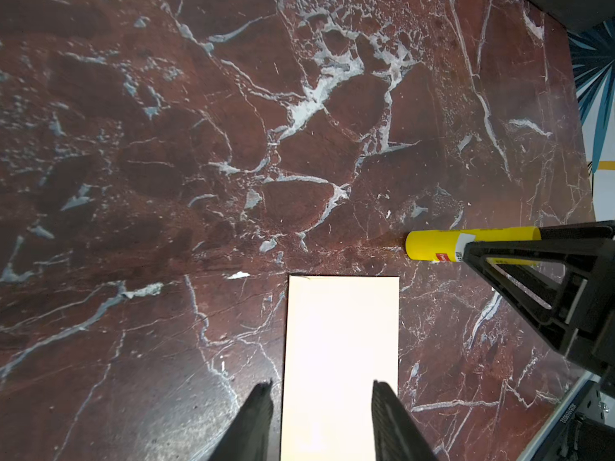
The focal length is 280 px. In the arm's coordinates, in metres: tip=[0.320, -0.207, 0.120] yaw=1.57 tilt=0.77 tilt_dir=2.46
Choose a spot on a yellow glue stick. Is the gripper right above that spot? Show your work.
Yellow glue stick: at (430, 245)
Spot straight below the gripper: (238, 333)
Gap right in the image ≈ 0.155 m
Gap up in the image ≈ 0.057 m
Image right, in the arm's axes = (cos(yaw), sin(yaw)) = (cos(1.57), sin(1.57)) = (0.001, 1.000)
Image up, in the arm's axes = (-sin(yaw), cos(yaw)) = (-1.000, 0.001)
Move = gap right · image right + gap up · image up = 0.155 · (0.001, 1.000) + 0.057 · (-1.000, 0.001) = (-0.057, 0.155) m
Goal = tip + move = (0.320, -0.207) + (-0.057, 0.155) = (0.263, -0.052) m
Distance to move = √((-0.057)² + 0.155²) = 0.165 m
Lined up (within 0.02 m)? 0.165 ≥ 0.02, so no
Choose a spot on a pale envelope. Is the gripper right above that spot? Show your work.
Pale envelope: at (341, 335)
Spot straight below the gripper: (238, 333)
Gap right in the image ≈ 0.081 m
Gap up in the image ≈ -0.010 m
Image right, in the arm's axes = (cos(yaw), sin(yaw)) = (cos(1.57), sin(1.57)) = (0.001, 1.000)
Image up, in the arm's axes = (-sin(yaw), cos(yaw)) = (-1.000, 0.001)
Move = gap right · image right + gap up · image up = 0.081 · (0.001, 1.000) + (-0.010) · (-1.000, 0.001) = (0.010, 0.081) m
Goal = tip + move = (0.320, -0.207) + (0.010, 0.081) = (0.330, -0.126) m
Distance to move = √(0.010² + 0.081²) = 0.082 m
Lined up (within 0.02 m)? 0.082 ≥ 0.02, so no
